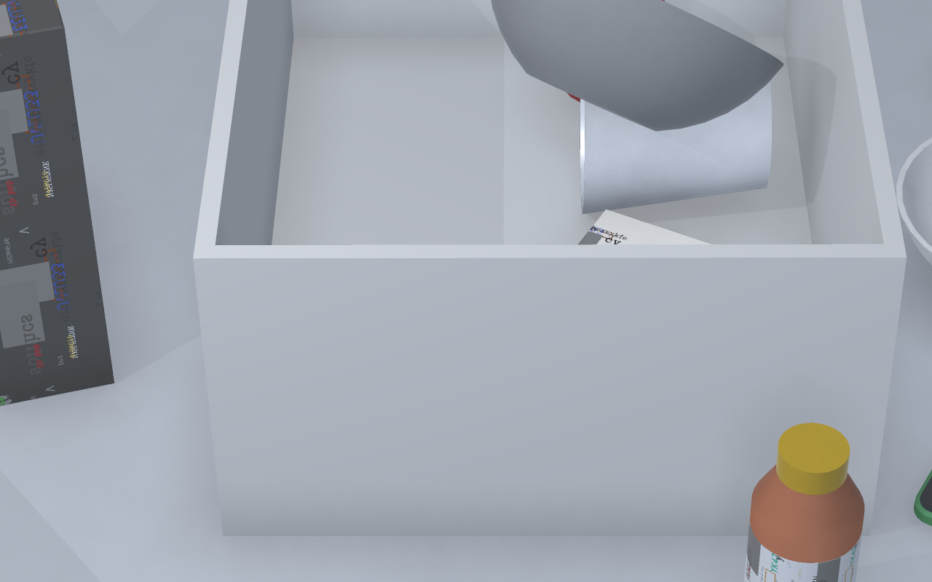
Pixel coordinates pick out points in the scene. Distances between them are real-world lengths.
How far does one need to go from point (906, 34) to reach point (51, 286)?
1.785 feet

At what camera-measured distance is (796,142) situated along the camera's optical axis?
1.409 metres

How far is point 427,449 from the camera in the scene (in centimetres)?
115.8

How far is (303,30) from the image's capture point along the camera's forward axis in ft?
4.872

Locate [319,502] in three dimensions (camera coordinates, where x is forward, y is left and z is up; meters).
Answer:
(1.181, 0.067, -0.097)

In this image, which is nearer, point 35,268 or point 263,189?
point 35,268

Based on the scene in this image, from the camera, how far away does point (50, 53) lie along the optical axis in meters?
1.139

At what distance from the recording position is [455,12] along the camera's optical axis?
1.476 m

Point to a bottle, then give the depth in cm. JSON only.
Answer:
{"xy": [806, 511], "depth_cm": 108.0}

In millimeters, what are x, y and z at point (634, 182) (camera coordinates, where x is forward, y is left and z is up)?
(1319, -86, 56)

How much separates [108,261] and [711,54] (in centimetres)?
35.1

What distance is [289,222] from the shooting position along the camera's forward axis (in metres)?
1.364

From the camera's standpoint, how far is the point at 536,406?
3.738 ft

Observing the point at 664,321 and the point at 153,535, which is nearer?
the point at 664,321

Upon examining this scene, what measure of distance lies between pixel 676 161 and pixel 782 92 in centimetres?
15.5

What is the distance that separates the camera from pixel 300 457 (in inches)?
45.77

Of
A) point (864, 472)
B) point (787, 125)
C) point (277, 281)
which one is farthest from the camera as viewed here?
point (787, 125)

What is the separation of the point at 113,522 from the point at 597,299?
26.7 centimetres
